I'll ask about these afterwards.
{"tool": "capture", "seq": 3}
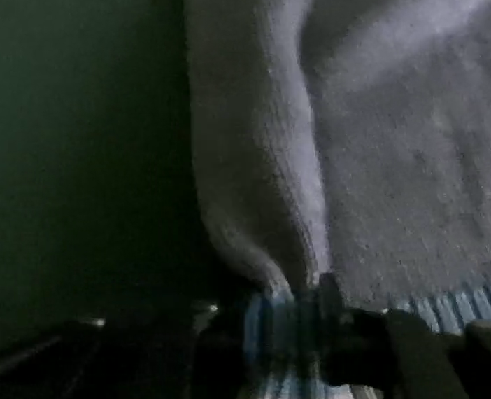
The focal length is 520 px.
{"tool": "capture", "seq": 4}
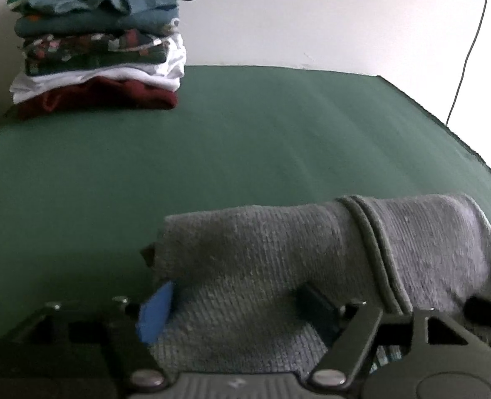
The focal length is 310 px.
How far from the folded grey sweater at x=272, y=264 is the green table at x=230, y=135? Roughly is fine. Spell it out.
twenty-four centimetres
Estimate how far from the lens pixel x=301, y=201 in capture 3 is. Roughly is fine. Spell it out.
fifteen centimetres
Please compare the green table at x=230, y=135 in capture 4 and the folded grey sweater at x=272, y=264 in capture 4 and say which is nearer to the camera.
the folded grey sweater
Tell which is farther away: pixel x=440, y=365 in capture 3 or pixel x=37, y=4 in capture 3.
pixel x=37, y=4 in capture 3
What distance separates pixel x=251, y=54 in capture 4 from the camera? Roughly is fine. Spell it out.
fifty-seven centimetres
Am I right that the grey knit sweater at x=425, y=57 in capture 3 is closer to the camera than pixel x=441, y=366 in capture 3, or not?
no
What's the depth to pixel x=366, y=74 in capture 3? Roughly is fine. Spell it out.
twenty-two centimetres
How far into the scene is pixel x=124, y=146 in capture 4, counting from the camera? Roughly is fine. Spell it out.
thirty-two centimetres
